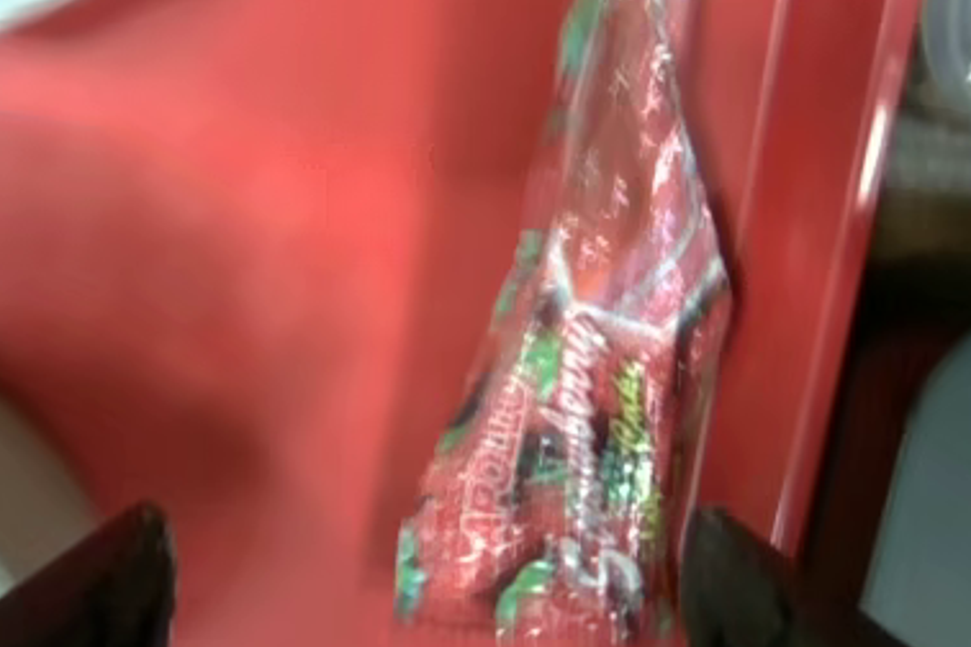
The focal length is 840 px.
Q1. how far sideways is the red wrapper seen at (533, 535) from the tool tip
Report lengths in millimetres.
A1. right 19 millimetres

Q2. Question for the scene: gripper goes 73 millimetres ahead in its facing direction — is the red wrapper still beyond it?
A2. no

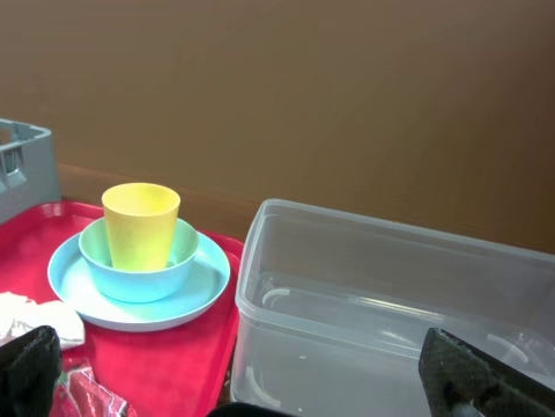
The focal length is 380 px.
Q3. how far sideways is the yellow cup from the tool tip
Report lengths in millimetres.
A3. left 103 millimetres

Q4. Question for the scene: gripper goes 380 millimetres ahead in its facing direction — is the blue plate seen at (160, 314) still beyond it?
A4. no

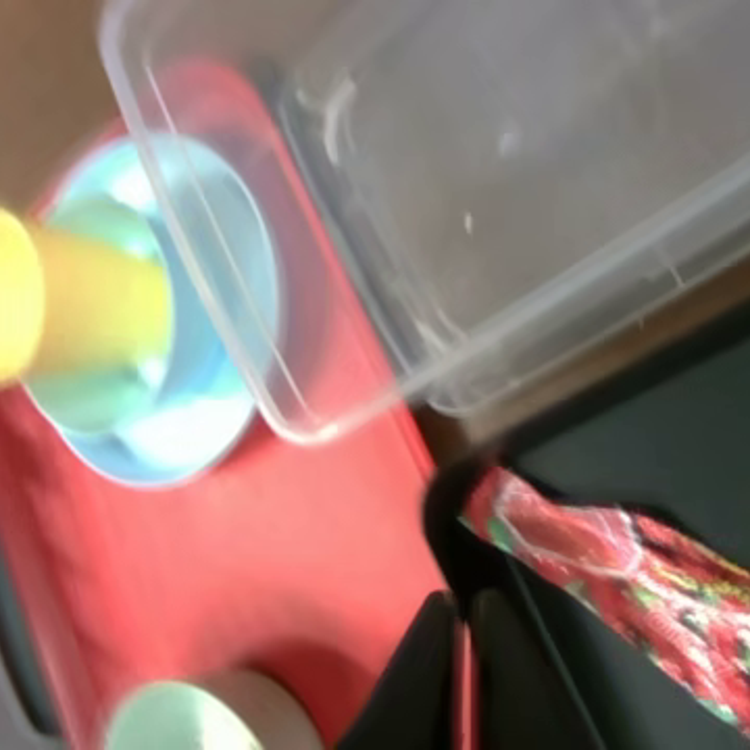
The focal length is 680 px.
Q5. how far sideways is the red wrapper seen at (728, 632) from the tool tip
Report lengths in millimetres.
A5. right 99 millimetres

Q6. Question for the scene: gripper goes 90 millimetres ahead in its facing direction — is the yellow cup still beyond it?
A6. yes

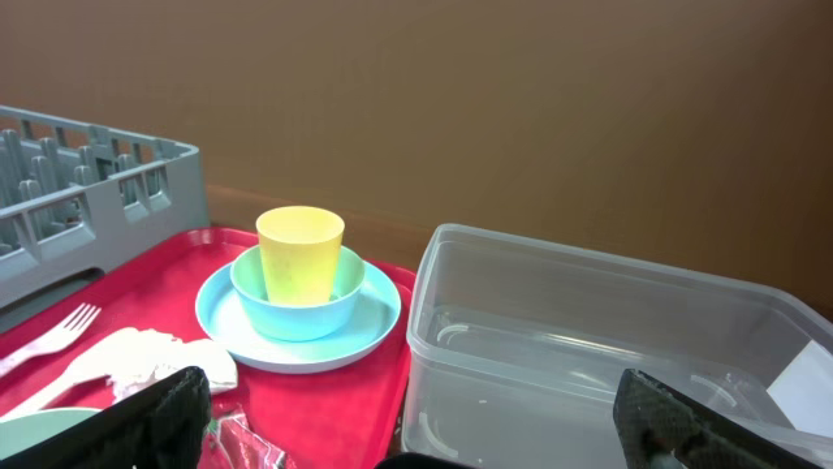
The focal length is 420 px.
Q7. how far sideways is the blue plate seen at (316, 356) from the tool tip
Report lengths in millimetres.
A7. left 79 millimetres

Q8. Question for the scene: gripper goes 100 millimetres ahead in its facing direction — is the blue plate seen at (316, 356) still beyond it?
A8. yes

